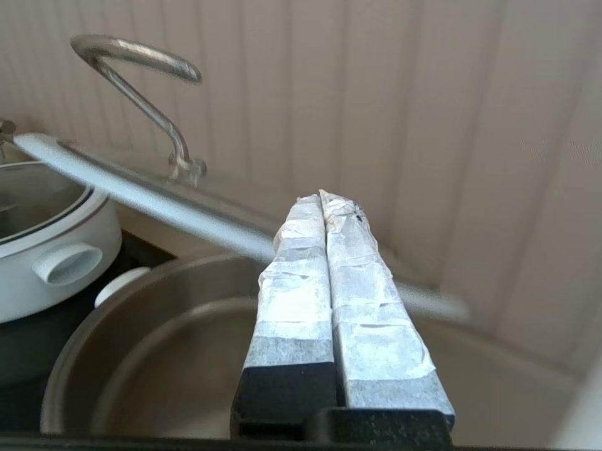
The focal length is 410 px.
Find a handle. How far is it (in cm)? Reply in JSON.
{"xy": [66, 264], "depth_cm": 54.6}
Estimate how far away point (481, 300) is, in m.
0.465
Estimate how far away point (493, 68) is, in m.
0.363
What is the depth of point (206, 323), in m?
0.519
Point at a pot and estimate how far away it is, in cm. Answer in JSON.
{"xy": [10, 243], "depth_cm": 51.4}
